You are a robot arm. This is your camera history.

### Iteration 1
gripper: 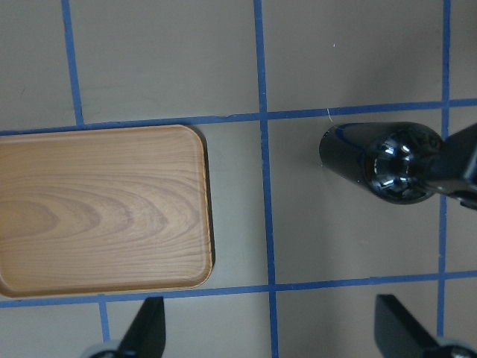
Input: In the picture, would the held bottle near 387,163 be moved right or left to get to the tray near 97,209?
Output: left
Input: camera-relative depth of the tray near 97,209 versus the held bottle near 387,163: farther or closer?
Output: farther

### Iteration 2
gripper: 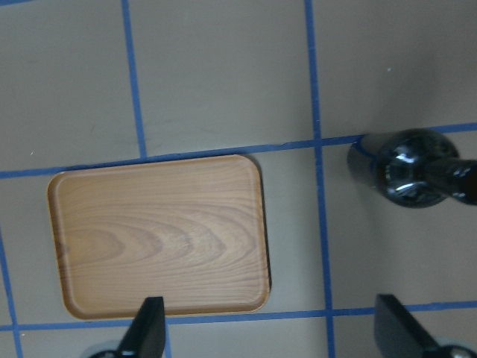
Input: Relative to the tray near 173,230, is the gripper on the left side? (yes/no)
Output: no
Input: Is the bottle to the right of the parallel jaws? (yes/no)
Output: yes
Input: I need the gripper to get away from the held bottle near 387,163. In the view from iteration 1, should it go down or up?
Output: down
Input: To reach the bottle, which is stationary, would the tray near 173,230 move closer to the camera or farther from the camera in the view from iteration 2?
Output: closer
